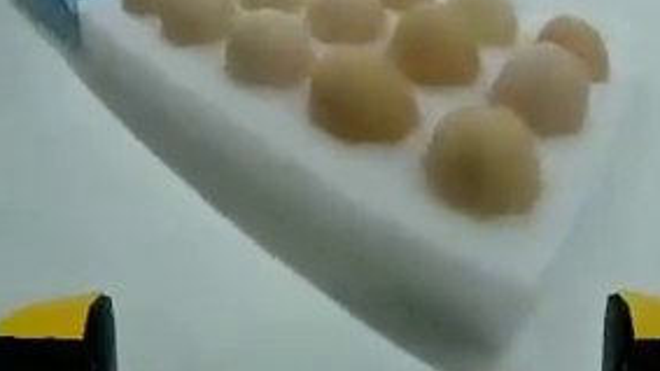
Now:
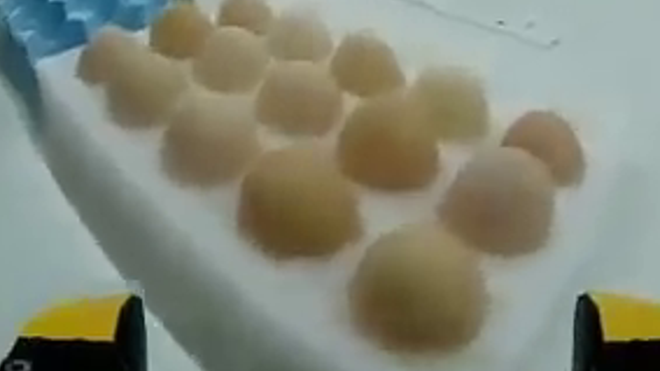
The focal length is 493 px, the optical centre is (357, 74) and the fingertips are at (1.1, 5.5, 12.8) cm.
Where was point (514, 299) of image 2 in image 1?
[561, 177]
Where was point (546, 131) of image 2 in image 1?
[576, 32]
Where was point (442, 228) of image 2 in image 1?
[499, 107]
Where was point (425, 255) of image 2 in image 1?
[492, 122]
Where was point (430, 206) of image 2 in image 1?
[480, 96]
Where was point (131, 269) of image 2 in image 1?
[196, 175]
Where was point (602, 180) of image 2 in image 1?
[623, 90]
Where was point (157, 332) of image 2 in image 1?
[232, 229]
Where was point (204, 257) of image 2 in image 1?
[277, 150]
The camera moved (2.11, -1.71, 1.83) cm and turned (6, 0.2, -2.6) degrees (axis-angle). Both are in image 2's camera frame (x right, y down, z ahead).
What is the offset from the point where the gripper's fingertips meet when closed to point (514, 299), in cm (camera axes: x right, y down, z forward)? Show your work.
Match in image 1: (561, 177)
Lens distortion: too large to triangulate
Depth by eye ~ 14.3 cm
Right of the camera ~ 5.1 cm
Down from the camera ~ 7.3 cm
From the fingertips = (right, down, depth) - fingertips = (5.1, 7.3, 14.3) - (1.1, 5.5, 12.8) = (4.0, 1.8, 1.5) cm
Is that point where the fingertips would close? no
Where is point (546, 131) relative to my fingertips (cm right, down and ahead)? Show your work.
Match in image 1: (576, 32)
Lens distortion: too large to triangulate
Depth by eye ~ 21.0 cm
Right of the camera ~ 8.6 cm
Down from the camera ~ 2.6 cm
From the fingertips = (right, down, depth) - fingertips = (8.6, 2.6, 21.0) - (1.1, 5.5, 12.8) = (7.5, -2.9, 8.2) cm
Is that point where the fingertips would close? no
